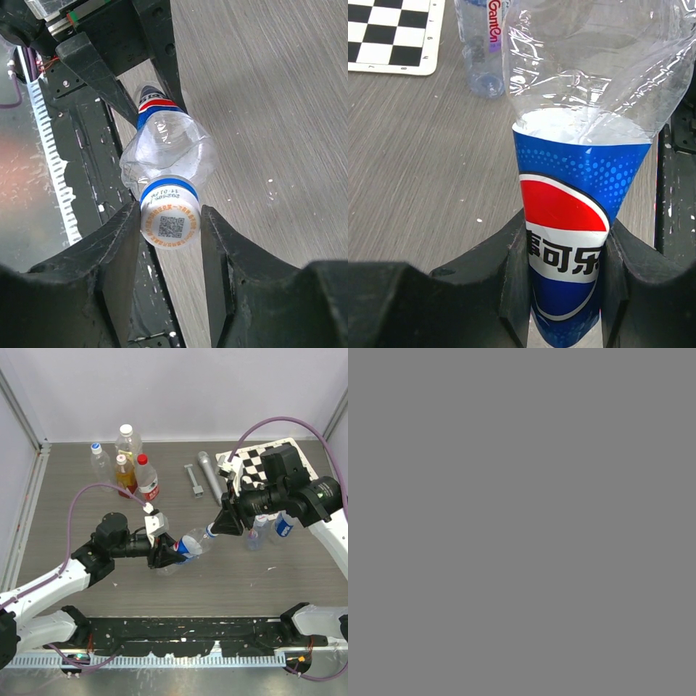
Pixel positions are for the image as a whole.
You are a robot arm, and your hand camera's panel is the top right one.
What is the distance between the camera and point <571, 275>? In cm, please.
Answer: around 10.1 cm
From the camera, how far is point <367, 190>? In cm, please.
Answer: around 34.4 cm
Please give distance of point <357, 57> from point <662, 108>. In cm, please.
Answer: around 43.6 cm
Checking: how far is point <461, 159> from my camera right now? In cm, please.
Answer: around 36.7 cm
Looking at this photo, is point <357, 57> farther from the camera than point <662, 108>? Return a boolean.
Answer: true
Is point <651, 241> in excess of 21 cm from the lens? Return a boolean.
Answer: true
depth of point <370, 25>
In cm, please.
Answer: around 45.7 cm
Taking depth into account, what's the distance between point <370, 25> and point <571, 275>? In cm, please.
Answer: around 48.0 cm
